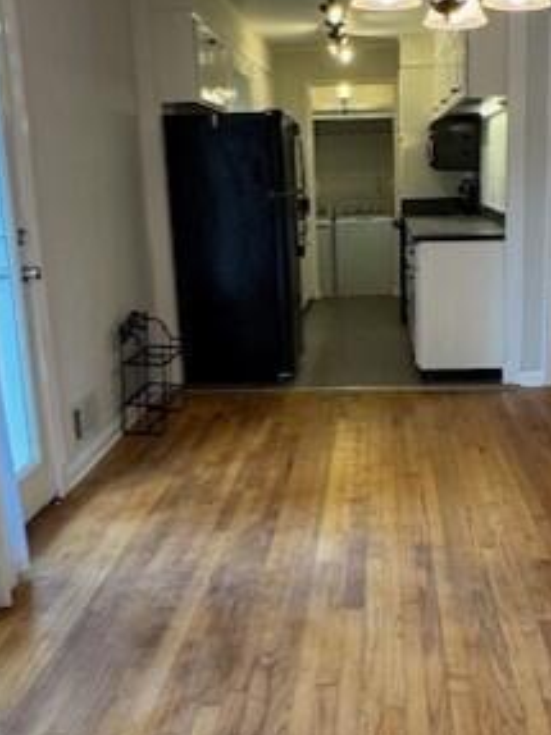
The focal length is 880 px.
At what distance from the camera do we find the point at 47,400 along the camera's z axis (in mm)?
3677

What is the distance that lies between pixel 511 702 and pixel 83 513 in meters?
2.02

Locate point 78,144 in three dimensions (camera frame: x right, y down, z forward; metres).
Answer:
(-0.91, -1.04, 4.23)

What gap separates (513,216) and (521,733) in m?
3.65

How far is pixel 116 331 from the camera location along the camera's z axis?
474 centimetres

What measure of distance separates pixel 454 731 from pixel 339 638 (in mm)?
530

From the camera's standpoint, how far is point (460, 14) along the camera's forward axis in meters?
2.70

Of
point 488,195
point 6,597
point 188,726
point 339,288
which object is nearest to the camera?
point 188,726

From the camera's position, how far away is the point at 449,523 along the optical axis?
10.8 ft

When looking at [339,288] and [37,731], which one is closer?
[37,731]

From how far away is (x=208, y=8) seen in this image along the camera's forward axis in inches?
221

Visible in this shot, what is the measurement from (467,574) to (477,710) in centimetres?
76

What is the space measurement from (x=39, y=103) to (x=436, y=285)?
8.33 ft

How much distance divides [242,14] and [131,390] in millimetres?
3550

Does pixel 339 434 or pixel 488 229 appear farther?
pixel 488 229

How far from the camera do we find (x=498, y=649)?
2.41m

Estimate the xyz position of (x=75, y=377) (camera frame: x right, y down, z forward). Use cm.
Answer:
(-90, 5, 411)

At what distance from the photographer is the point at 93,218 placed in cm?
444

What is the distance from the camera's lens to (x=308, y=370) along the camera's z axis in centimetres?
593

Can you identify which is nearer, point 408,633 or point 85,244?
point 408,633

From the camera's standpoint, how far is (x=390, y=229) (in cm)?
917

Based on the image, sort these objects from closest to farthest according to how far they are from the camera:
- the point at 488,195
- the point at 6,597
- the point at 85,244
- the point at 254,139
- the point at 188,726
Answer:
1. the point at 188,726
2. the point at 6,597
3. the point at 85,244
4. the point at 254,139
5. the point at 488,195

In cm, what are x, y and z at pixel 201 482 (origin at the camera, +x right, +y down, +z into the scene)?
(-32, 51, 390)
